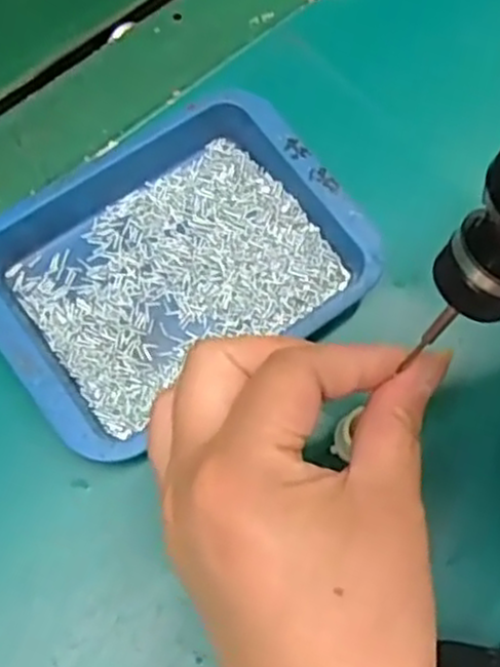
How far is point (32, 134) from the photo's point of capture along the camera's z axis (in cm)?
37.8

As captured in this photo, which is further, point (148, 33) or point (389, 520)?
point (148, 33)

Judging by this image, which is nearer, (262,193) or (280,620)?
(280,620)

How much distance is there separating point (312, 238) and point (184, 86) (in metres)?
0.105

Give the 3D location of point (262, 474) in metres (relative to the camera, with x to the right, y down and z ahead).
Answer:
(0.003, 0.036, 0.200)

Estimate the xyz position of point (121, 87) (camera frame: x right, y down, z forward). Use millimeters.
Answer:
(-63, -121, 390)

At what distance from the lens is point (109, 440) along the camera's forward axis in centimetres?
31.3

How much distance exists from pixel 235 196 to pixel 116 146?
0.064 metres

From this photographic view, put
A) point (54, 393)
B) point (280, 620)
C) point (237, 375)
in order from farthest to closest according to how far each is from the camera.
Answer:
point (54, 393)
point (237, 375)
point (280, 620)

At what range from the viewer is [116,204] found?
1.190 feet

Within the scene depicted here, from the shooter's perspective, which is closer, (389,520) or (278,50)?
(389,520)

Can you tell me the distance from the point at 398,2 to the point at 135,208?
0.182 metres

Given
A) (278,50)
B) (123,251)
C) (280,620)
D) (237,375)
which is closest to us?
(280,620)

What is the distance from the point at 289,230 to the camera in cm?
35.6

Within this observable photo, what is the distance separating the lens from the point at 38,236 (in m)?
0.355

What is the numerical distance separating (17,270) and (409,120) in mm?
205

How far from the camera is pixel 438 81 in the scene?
400 millimetres

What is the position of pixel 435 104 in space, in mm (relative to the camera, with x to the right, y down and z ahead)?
(95, -117, 397)

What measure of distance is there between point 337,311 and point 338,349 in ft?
0.334

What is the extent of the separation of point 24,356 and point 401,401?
16.1cm

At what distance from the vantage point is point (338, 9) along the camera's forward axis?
1.325ft

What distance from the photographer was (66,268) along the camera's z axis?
353 mm

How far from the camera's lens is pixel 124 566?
1.043 ft
